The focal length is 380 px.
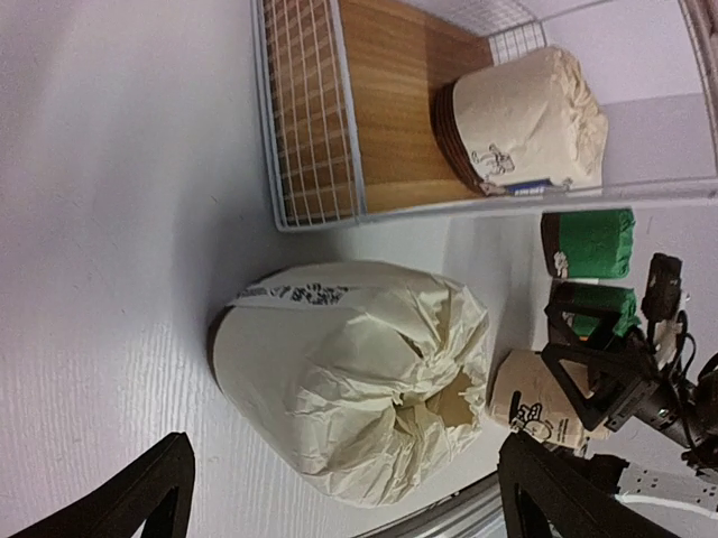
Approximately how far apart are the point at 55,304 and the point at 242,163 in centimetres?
13.6

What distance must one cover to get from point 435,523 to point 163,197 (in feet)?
1.384

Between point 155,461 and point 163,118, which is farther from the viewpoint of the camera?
point 163,118

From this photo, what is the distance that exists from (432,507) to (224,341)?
334 mm

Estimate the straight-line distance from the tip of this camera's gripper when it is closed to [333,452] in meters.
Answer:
0.042

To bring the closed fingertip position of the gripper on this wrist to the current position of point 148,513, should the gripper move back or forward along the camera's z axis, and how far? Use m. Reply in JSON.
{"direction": "back", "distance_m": 0.027}

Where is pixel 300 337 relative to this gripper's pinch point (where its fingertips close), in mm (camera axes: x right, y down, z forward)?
(-19, -24, 52)

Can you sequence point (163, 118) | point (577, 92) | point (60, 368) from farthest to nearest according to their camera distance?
1. point (577, 92)
2. point (163, 118)
3. point (60, 368)

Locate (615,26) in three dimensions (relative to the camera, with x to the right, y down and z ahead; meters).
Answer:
(0.476, -0.423, 0.474)

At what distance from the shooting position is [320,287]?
165 millimetres

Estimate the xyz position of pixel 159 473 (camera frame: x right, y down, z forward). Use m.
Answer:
(-0.045, 0.050, 0.073)

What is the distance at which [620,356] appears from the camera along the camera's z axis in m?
0.236

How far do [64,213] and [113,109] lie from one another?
6.2 cm

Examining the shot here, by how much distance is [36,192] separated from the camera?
0.148 meters

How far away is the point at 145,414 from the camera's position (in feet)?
0.613

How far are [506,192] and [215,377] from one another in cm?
27.5

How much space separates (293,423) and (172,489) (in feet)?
0.187

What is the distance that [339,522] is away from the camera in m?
0.280

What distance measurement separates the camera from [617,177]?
71.3cm

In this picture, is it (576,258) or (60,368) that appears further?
(576,258)

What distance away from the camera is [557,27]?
1.744 ft

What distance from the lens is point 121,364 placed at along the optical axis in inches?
7.07

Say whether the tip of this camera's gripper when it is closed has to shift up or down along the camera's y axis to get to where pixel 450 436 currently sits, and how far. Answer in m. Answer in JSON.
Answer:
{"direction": "down", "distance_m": 0.034}

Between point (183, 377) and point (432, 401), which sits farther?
point (183, 377)

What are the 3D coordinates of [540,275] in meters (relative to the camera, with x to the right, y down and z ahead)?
(0.266, 0.017, 0.486)

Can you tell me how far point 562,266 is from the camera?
47.5cm

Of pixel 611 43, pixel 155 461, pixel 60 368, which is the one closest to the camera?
pixel 155 461
